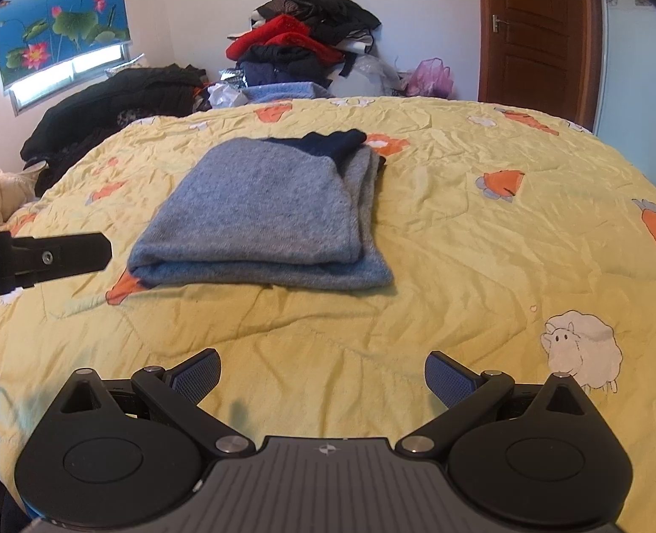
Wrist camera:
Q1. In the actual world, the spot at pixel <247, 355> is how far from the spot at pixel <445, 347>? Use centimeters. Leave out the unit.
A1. 12.1

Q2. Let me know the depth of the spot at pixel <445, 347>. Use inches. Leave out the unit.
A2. 6.9

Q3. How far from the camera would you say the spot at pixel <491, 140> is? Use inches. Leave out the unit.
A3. 18.0

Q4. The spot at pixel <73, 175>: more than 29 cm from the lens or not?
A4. Yes

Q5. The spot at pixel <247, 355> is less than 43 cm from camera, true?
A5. Yes

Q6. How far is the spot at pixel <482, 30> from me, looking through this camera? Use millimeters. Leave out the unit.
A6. 1616

